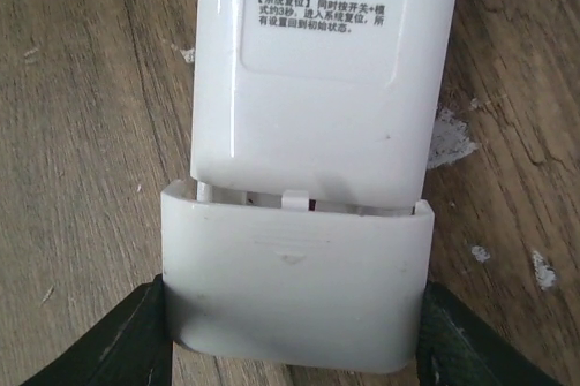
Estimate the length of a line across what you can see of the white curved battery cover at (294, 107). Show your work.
Physical size: about 5.1 cm
Edge pixels: (193, 95), (431, 124)
Size in pixels = sqrt((431 - 193)^2 + (124 - 95)^2) = 240 px
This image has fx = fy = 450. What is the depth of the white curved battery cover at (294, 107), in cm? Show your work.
Depth = focal length * physical size / size in pixels = 450 * 5.1 / 240 = 9.6 cm
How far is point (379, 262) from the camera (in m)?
0.087
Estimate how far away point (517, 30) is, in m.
0.126
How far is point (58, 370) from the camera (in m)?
0.061
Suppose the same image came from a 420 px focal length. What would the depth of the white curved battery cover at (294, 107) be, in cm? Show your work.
Depth = focal length * physical size / size in pixels = 420 * 5.1 / 240 = 8.9 cm
